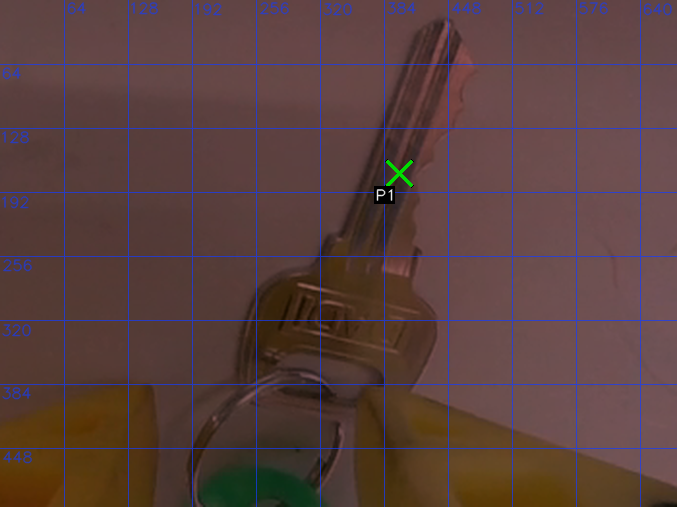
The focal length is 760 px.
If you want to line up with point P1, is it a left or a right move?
Right.
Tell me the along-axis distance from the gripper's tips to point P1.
0.5 inches.
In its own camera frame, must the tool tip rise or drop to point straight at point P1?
Up.
